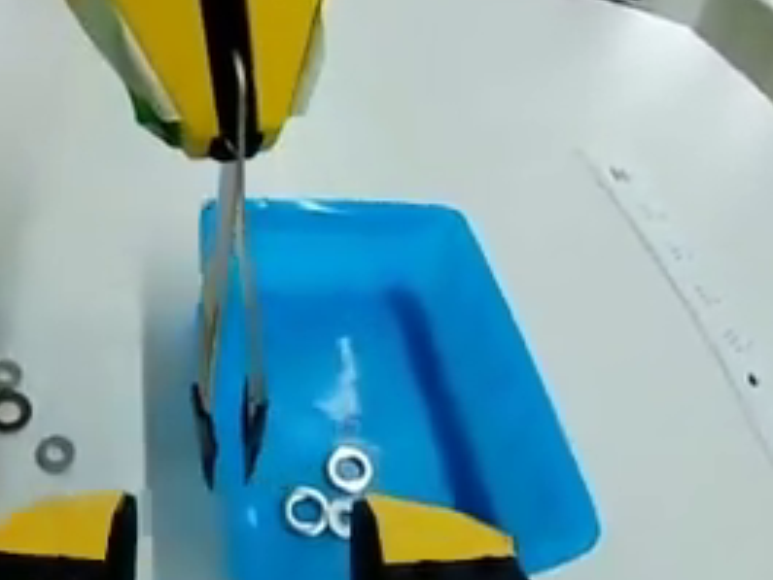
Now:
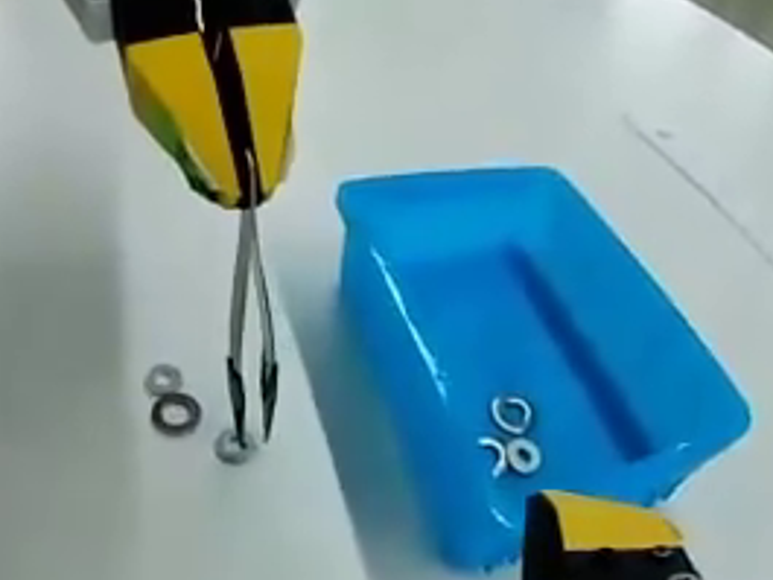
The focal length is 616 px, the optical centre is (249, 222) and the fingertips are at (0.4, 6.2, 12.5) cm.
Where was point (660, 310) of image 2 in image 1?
[530, 382]
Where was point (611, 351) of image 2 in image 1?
[477, 417]
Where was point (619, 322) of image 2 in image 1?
[492, 387]
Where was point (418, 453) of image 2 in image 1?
[233, 503]
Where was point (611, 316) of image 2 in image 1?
[484, 379]
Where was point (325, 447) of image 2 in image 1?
[147, 476]
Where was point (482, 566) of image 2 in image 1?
out of view
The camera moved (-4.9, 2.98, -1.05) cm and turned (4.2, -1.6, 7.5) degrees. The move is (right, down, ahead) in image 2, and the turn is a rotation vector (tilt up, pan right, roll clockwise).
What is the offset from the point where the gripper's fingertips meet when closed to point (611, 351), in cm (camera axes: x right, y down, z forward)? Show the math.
Match in image 1: (477, 417)
Lens distortion: large, but it has little effect on this depth
Without the rotation = (477, 417) rotated by (-4.2, 1.6, -7.5) degrees = (530, 436)
Shift in y = 436 - 351 = 85 px
Pixels from centre = 436 - 222 = 214 px
Depth = (focal length * move down - pixels from centre * move ahead) / shift = (616 * 2.98 - 214 * (-1.05)) / 85 = (1835.68 - (-224.7)) / 85 = 2060.38 / 85 = 24.2 cm
Right of the camera ~ 16.5 cm
Down from the camera ~ 5.9 cm
Offset = (right, down, depth) - fingertips = (16.5, 5.9, 24.2) - (0.4, 6.2, 12.5) = (16.1, -0.3, 11.7) cm
Would closing now pinch that exact spot? no
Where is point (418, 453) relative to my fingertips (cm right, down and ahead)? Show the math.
Match in image 1: (233, 503)
Lens distortion: too large to triangulate
Estimated depth ~ 20.6 cm
Right of the camera ~ 6.1 cm
Down from the camera ~ 8.4 cm
Offset = (right, down, depth) - fingertips = (6.1, 8.4, 20.6) - (0.4, 6.2, 12.5) = (5.7, 2.2, 8.1) cm
Would closing now pinch that exact spot? no
